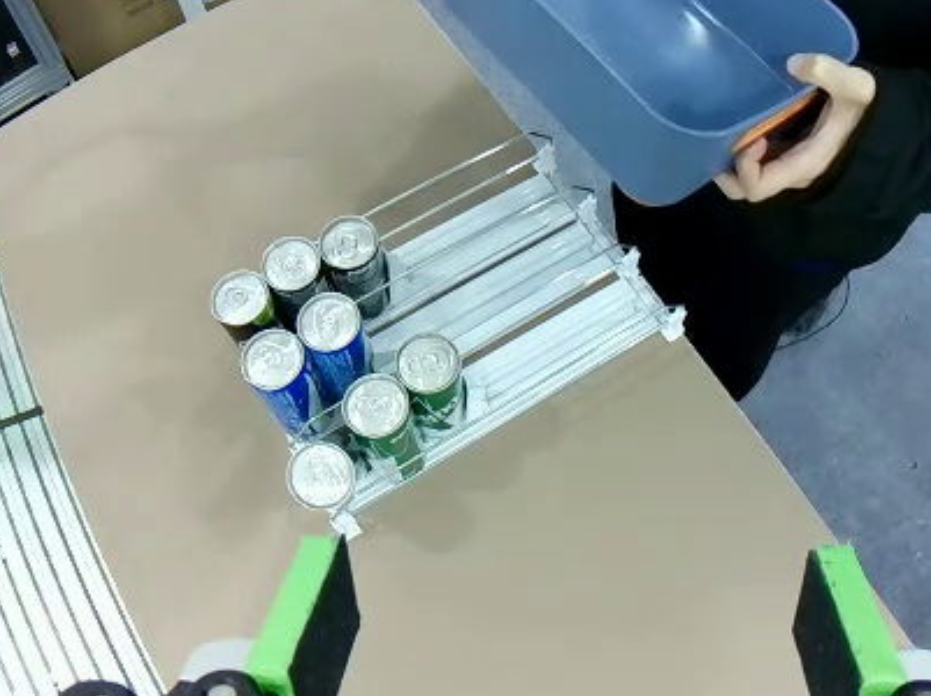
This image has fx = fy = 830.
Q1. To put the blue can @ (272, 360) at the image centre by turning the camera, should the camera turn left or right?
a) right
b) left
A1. b

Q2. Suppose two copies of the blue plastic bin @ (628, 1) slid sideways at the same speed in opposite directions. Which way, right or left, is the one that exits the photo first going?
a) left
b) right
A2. b

